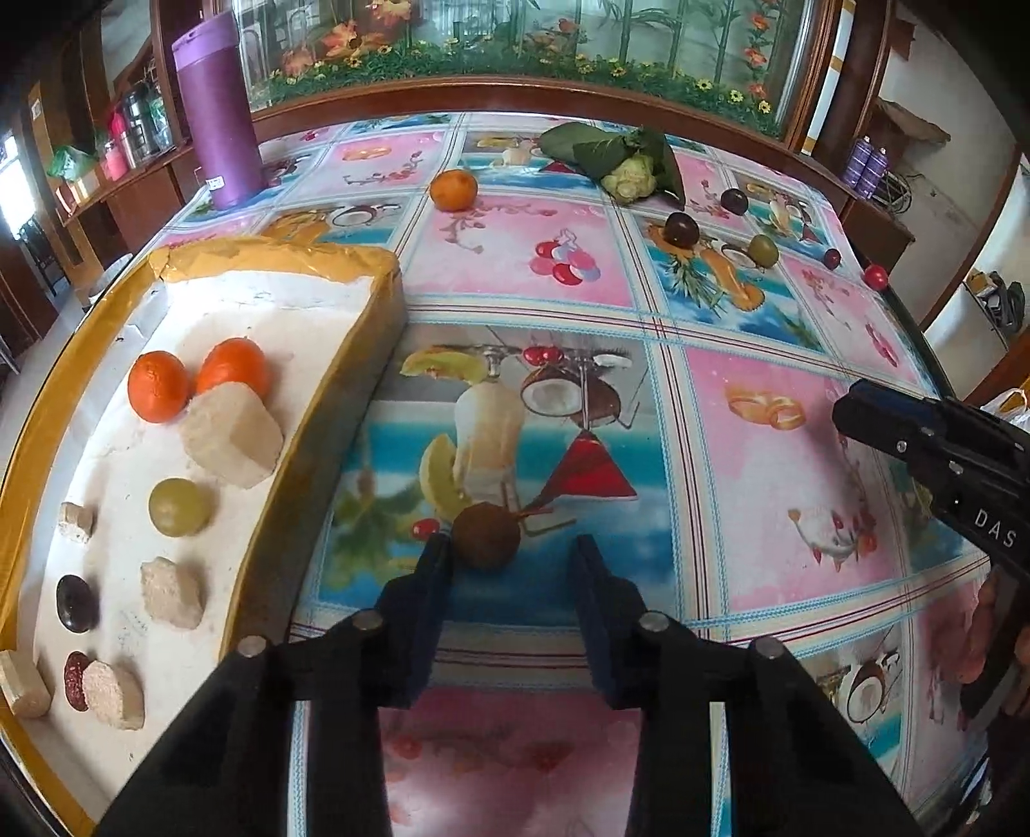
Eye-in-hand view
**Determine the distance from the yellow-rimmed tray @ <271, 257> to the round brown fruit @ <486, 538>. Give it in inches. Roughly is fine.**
Roughly 7 inches.

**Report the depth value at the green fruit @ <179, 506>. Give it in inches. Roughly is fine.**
The camera is 4 inches from the green fruit @ <179, 506>.

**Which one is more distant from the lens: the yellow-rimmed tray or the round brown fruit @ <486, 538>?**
The yellow-rimmed tray is the more distant one.

